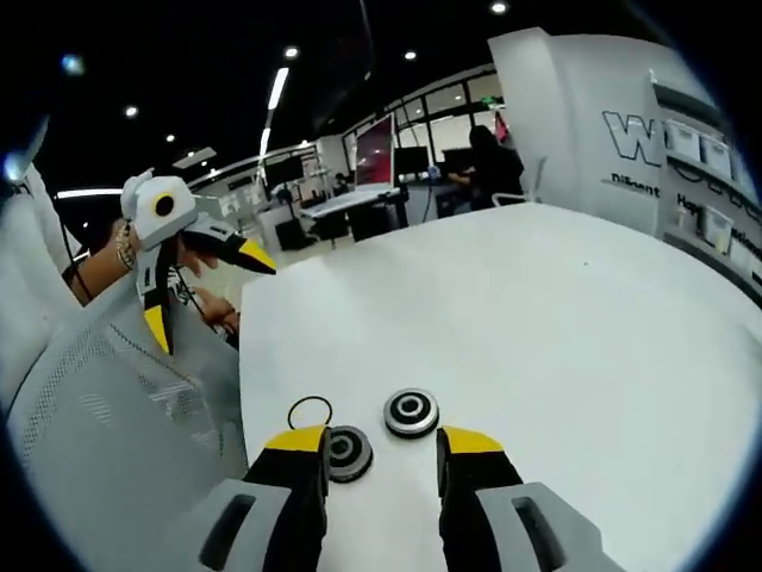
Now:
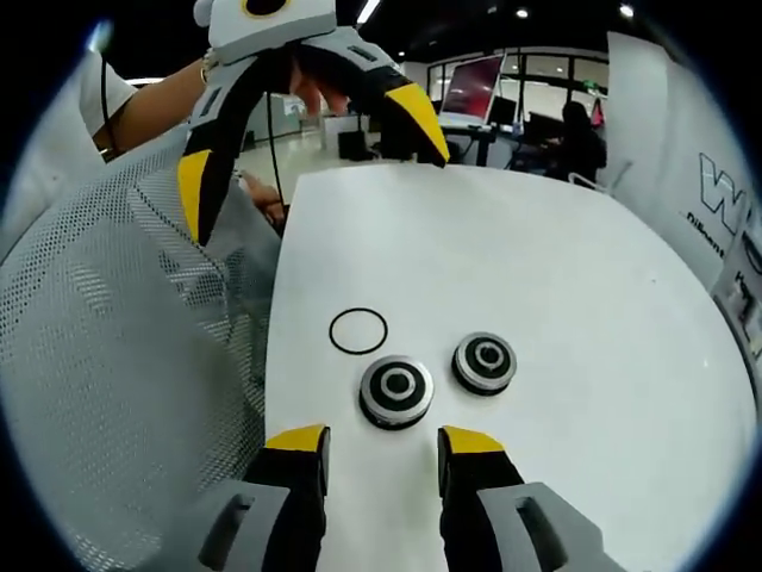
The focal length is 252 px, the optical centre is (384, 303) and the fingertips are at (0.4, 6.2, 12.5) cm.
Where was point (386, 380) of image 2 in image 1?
[331, 446]
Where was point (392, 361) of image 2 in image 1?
[335, 431]
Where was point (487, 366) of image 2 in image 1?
[409, 414]
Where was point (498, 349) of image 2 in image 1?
[418, 399]
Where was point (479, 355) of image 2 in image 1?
[401, 408]
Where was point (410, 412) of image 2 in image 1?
[354, 465]
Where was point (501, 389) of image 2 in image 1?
[432, 427]
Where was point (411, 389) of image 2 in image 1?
[350, 449]
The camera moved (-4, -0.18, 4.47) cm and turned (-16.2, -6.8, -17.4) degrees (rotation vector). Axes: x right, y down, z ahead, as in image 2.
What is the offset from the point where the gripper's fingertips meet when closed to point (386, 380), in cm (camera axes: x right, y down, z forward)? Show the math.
In image 1: (331, 446)
Lens distortion: too large to triangulate
Depth by eye ≈ 13.5 cm
Right of the camera = (x − centre x) × depth ÷ focal length = (386 − 384) × 13.5 ÷ 252 = 0.1 cm
Down from the camera = (y − centre y) × depth ÷ focal length = (380 − 303) × 13.5 ÷ 252 = 4.1 cm
Offset = (right, down, depth) − fingertips = (0.1, 4.1, 13.5) − (0.4, 6.2, 12.5) = (-0.3, -2.1, 1.0) cm
Would the fingertips close on that exact spot? no
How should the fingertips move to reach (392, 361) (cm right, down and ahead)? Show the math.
In image 1: (335, 431)
Lens distortion: too large to triangulate
Depth by eye ≈ 14.7 cm
Right of the camera = (x − centre x) × depth ÷ focal length = (392 − 384) × 14.7 ÷ 252 = 0.5 cm
Down from the camera = (y − centre y) × depth ÷ focal length = (361 − 303) × 14.7 ÷ 252 = 3.4 cm
Offset = (right, down, depth) − fingertips = (0.5, 3.4, 14.7) − (0.4, 6.2, 12.5) = (0.1, -2.8, 2.2) cm
Would the fingertips close on that exact spot? no
